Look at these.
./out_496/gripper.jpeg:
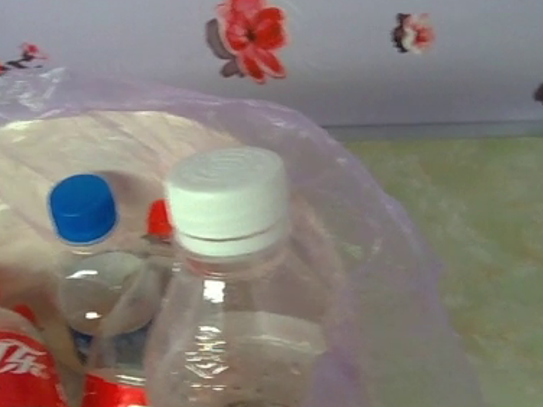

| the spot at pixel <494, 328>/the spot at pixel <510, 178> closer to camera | the spot at pixel <494, 328> |
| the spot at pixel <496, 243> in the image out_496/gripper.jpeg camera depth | 50 cm |
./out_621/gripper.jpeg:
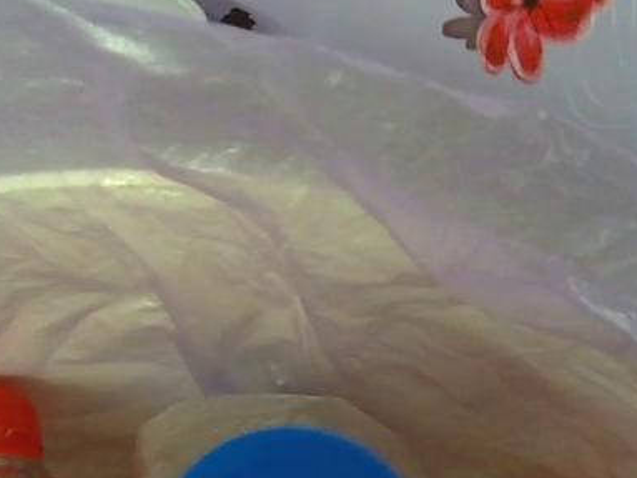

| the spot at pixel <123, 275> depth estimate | 11 cm |
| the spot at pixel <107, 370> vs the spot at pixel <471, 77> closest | the spot at pixel <107, 370> |
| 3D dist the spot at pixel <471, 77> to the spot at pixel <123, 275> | 41 cm |
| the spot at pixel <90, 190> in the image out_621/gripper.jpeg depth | 9 cm |
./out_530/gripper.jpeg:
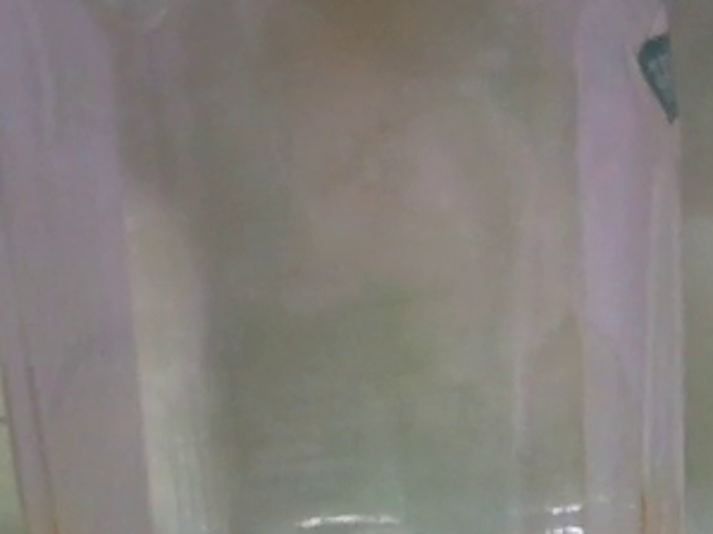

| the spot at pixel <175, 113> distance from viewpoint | 13 cm |
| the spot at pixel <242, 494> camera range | 14 cm |
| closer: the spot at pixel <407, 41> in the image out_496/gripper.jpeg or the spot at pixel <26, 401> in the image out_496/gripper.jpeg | the spot at pixel <26, 401> in the image out_496/gripper.jpeg |
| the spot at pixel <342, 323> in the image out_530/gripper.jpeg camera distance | 13 cm |
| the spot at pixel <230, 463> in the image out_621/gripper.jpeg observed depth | 8 cm |
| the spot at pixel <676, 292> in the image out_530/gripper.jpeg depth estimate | 13 cm |
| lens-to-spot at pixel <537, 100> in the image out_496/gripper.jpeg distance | 58 cm |
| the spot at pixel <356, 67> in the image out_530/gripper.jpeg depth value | 12 cm |
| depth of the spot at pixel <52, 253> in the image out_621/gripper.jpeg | 10 cm |
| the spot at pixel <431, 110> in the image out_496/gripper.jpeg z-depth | 62 cm |
